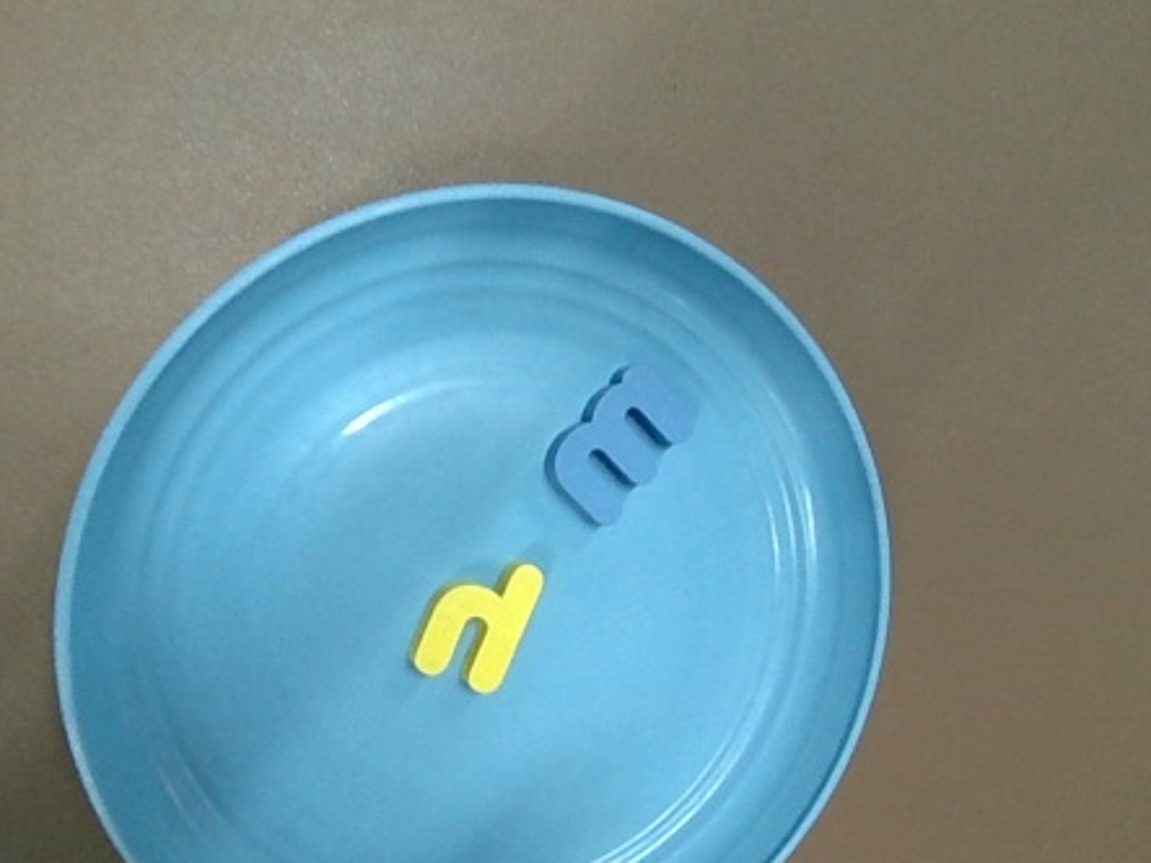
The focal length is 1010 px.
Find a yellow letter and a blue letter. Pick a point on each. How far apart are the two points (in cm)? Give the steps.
Yellow letter: at (475, 625), depth ≈ 24.7 cm
Blue letter: at (618, 444), depth ≈ 24.4 cm
Gap across the image ≈ 5.6 cm
Depth gap = 24.7 - 24.4 = 0.3 cm
Distance = sqrt(gap across the image^2 + depth gap^2) = sqrt(5.6^2 + 0.3^2) = 5.6 cm
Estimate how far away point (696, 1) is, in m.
0.24
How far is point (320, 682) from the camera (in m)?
0.24
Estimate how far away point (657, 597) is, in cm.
26.1
